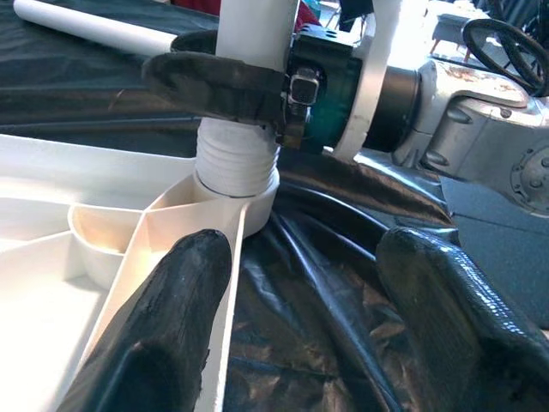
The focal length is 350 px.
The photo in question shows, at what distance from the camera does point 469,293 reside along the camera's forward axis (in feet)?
0.211

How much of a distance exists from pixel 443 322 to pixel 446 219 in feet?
0.719

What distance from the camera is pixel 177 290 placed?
0.224 ft

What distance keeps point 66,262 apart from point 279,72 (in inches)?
5.40

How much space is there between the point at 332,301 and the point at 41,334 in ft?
0.462

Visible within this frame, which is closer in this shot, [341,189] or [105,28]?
[341,189]

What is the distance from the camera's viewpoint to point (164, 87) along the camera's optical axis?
0.469ft

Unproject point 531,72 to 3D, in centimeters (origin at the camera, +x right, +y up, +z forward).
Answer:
(12.3, 6.3, 17.0)

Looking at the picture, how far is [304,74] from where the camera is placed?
14.4 cm

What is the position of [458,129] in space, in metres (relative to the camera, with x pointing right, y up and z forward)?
(0.082, 0.034, 0.159)

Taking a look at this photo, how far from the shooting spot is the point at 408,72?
16.1 centimetres

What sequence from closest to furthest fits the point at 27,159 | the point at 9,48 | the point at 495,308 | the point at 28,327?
the point at 495,308
the point at 28,327
the point at 27,159
the point at 9,48

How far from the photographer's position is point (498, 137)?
0.157 meters

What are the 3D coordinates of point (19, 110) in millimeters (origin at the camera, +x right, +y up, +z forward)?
(-202, 71, 267)

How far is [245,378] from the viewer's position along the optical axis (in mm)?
159

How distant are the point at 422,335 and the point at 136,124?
0.268 meters

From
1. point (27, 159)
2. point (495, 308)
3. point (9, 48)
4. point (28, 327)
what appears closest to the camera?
point (495, 308)

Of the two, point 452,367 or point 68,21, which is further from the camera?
point 68,21

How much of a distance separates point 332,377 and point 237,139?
0.125 m

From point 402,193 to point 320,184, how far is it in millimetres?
67

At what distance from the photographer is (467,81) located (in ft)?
0.512

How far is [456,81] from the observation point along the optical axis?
0.155 meters
